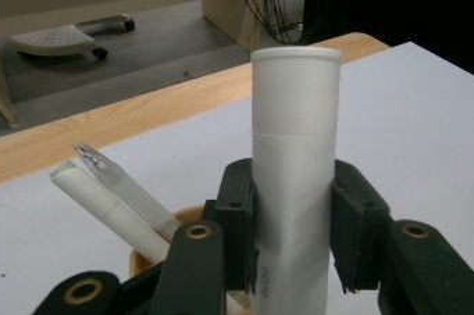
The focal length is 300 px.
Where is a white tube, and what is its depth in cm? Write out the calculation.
Position in the image: (72, 179)
Endpoints: (103, 222), (120, 200)
Span in pixels = √((120 − 103)² + (222 − 200)²) = 28 px
True span ≈ 1.2 cm
Depth = focal length × true span / span in pixels = 300 × 1.2 / 28 = 12.9 cm
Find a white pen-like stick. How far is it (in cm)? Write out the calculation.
Position in the image: (111, 175)
Endpoints: (118, 198), (133, 180)
Span in pixels = √((133 − 118)² + (198 − 180)²) = 23 px
True span ≈ 1.1 cm
Depth = focal length × true span / span in pixels = 300 × 1.1 / 23 = 14.3 cm
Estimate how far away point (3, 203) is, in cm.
25.4
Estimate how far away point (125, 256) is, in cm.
23.0
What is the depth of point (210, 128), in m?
0.329
